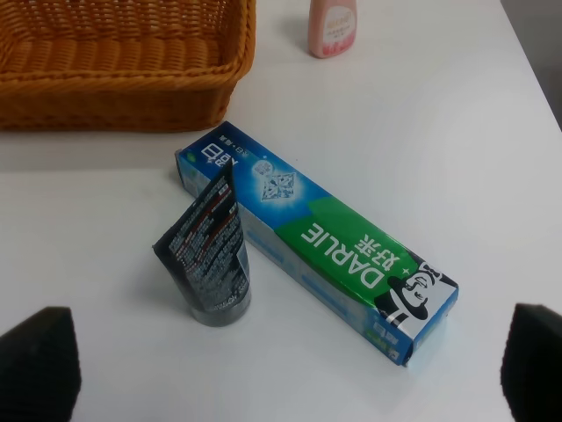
From the camera's viewpoint, is the spot at (x=25, y=91) closer in than the dark tube @ (x=211, y=255)? Reply YES or NO.
NO.

Estimate depth: the spot at (x=521, y=144). Roughly is fine.
50 cm.

Tell me how far into the scene the spot at (x=247, y=62) sits, measured from the camera. Roughly is fine.
43 cm.

Please identify which of the spot at (x=94, y=320) and the spot at (x=194, y=106) is nearest the camera.
The spot at (x=94, y=320).

How far is the spot at (x=135, y=168) from me, looking through this camera? Roughly is fine.
48 cm.

Camera-to-spot at (x=218, y=306) range? Roughly is fine.
36 cm.

Measure the straight-line distance from the spot at (x=94, y=320) to the dark tube @ (x=211, y=255). Roughly is fine.
13 cm.

